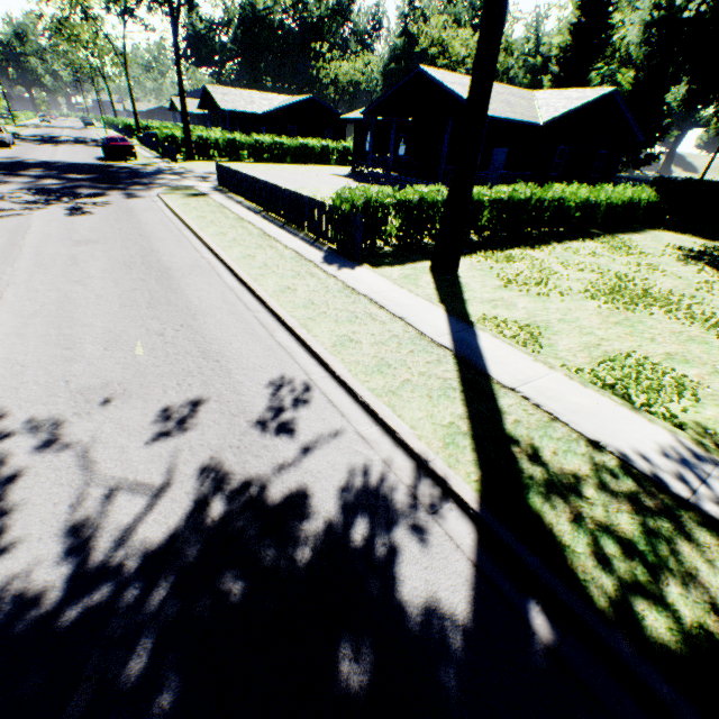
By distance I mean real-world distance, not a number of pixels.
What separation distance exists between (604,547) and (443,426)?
196cm

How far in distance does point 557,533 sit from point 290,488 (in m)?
2.66

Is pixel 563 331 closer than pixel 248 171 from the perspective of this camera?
Yes

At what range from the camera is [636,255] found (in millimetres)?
14141

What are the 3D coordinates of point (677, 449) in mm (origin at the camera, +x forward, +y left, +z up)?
(4566, -4046, -1149)

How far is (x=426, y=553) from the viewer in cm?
329

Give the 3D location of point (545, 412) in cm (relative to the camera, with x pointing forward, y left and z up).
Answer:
(501, -259, -74)

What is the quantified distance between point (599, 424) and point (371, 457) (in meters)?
3.21

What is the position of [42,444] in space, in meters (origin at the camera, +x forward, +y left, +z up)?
(3.99, 3.53, -0.94)

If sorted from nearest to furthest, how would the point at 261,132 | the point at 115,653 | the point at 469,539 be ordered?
1. the point at 115,653
2. the point at 469,539
3. the point at 261,132

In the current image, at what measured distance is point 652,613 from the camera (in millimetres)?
2881

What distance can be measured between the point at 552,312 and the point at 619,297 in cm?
292

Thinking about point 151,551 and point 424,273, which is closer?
point 151,551

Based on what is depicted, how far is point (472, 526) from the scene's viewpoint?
3.56 m

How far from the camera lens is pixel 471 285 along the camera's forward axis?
31.5 feet

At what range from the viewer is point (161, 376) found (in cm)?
521

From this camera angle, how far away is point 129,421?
173 inches

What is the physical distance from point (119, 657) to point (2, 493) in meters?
2.16

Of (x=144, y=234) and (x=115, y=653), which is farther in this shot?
(x=144, y=234)

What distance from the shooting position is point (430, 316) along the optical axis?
24.6 feet

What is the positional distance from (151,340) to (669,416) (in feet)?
26.9

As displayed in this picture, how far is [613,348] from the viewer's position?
23.2 feet

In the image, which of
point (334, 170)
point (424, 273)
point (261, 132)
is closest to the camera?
point (424, 273)
